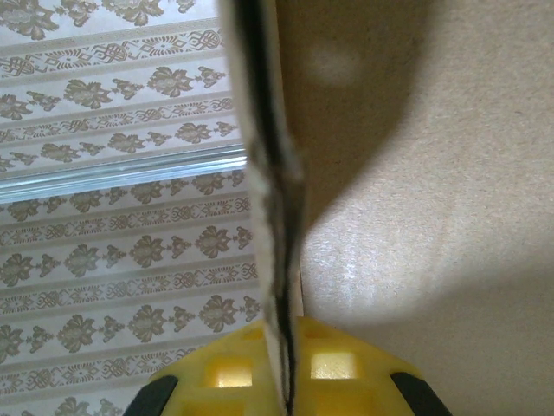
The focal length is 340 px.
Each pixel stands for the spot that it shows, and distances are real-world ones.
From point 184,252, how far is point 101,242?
7.07 inches

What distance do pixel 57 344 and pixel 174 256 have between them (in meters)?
0.265

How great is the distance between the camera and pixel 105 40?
45.9cm

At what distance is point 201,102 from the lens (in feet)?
1.968

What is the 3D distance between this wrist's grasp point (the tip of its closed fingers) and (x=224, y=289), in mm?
585

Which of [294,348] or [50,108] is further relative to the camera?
[50,108]

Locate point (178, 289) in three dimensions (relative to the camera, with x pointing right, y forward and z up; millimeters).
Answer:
(-197, 658, -160)

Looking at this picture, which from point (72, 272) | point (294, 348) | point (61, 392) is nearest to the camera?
point (294, 348)

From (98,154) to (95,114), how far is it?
0.130 m

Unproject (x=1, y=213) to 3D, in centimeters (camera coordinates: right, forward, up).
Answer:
(-60.6, 72.8, -1.3)

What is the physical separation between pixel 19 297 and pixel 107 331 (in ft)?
0.657

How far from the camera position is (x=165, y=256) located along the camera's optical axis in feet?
2.244

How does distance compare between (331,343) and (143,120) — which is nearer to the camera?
(331,343)

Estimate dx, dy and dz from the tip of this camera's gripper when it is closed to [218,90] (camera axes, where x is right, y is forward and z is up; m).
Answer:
(-0.106, 0.485, 0.236)

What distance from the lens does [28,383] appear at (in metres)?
0.605

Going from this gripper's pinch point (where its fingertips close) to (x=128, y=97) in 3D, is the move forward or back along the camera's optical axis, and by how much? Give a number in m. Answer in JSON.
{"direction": "forward", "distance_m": 0.470}

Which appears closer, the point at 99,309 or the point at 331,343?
the point at 331,343

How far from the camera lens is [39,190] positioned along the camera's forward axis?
729mm

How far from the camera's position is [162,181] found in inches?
29.32

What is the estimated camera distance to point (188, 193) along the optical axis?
73.2cm

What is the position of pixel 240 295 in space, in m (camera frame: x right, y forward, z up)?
(-0.076, 0.650, -0.168)

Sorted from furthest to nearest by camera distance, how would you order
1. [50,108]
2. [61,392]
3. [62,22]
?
[61,392]
[50,108]
[62,22]

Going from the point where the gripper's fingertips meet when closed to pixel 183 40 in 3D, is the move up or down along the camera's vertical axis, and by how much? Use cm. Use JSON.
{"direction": "up", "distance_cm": 27.4}

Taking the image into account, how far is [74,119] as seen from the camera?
58.9 cm

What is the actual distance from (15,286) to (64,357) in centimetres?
18.5

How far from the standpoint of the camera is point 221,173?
747mm

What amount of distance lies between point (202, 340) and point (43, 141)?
477 mm
